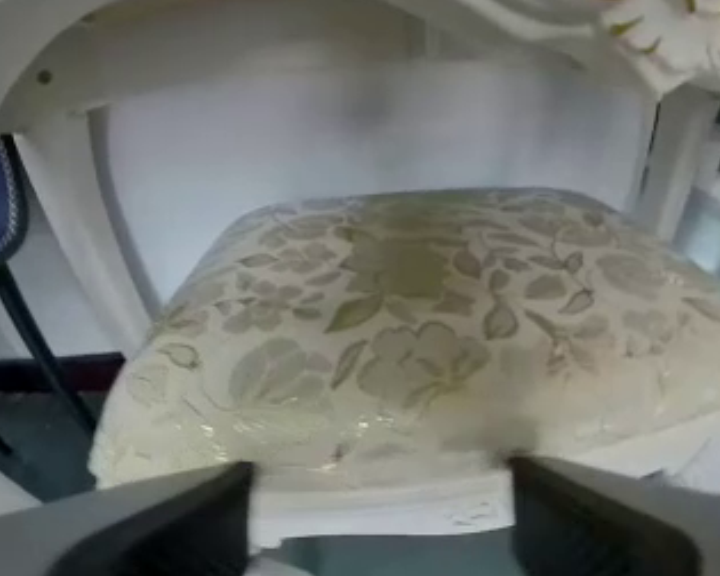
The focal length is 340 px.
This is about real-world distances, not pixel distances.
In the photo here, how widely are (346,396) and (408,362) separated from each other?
0.021 m

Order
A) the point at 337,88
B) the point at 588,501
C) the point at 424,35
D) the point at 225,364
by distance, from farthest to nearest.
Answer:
the point at 337,88 > the point at 424,35 > the point at 225,364 > the point at 588,501

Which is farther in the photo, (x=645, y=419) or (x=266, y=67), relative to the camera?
(x=266, y=67)

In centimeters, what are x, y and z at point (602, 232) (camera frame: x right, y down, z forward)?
(10.7, -2.5, 13.0)

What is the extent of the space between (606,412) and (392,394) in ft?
0.220

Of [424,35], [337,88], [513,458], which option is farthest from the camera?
[337,88]

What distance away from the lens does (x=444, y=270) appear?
0.396 feet

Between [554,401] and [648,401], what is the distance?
0.035 m

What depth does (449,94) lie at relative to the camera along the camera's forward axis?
0.426 meters

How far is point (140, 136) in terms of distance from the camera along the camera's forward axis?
0.431 m

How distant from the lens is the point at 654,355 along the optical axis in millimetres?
93

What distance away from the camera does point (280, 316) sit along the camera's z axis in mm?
114

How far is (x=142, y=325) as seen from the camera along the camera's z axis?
52.1 centimetres

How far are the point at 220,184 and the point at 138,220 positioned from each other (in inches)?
6.12

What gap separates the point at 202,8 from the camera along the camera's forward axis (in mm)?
316

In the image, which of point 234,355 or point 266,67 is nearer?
point 234,355

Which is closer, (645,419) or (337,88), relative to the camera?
(645,419)

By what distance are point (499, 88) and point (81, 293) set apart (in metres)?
0.784

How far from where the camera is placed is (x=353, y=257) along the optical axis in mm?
130

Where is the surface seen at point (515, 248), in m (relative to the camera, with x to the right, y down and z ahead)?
(0.061, -0.016, 0.126)

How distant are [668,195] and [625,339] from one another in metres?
0.560

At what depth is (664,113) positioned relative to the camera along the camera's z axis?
0.398 metres

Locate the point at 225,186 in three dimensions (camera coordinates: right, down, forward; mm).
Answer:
(-200, -150, 486)
